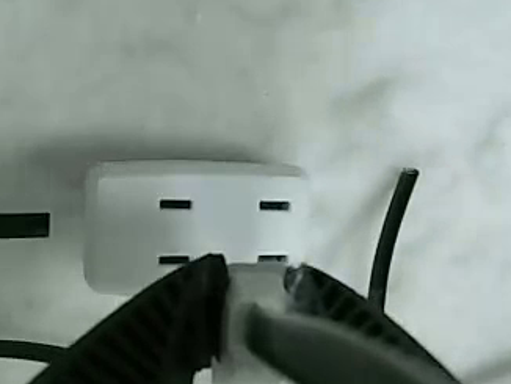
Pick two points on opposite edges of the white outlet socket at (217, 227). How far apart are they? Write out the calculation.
Actual size ≈ 4.9 cm
Edge pixels: (85, 227), (304, 227)
Apparent size = 304 − 85 = 219 px
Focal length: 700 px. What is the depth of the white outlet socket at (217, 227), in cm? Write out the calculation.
Depth = focal length × actual size ÷ apparent size = 700 × 4.9 ÷ 219 = 15.7 cm
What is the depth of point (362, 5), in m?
0.17
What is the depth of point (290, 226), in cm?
16.0
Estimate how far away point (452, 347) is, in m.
0.18
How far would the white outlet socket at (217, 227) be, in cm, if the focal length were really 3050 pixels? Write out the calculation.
Depth = focal length × actual size ÷ apparent size = 3050 × 4.9 ÷ 219 = 68.2 cm
